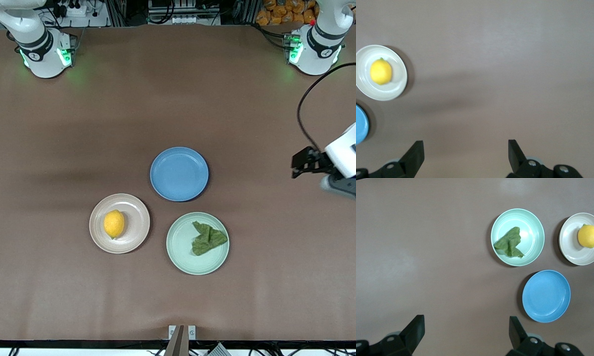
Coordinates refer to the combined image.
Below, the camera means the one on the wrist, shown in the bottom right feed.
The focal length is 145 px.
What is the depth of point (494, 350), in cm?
52.8
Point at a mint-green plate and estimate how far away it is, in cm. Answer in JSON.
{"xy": [534, 233], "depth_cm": 52.6}
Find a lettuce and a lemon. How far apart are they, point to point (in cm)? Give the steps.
Lettuce: pixel (509, 244), depth ≈ 49.8 cm
Lemon: pixel (586, 236), depth ≈ 51.8 cm
Gap across the image ≈ 28.7 cm
Depth gap = 51.8 - 49.8 = 2.0 cm
Straight-line distance = sqrt(gap across the image^2 + depth gap^2) = sqrt(28.7^2 + 2.0^2) = 28.8 cm
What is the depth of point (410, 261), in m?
0.466
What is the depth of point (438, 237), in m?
0.478
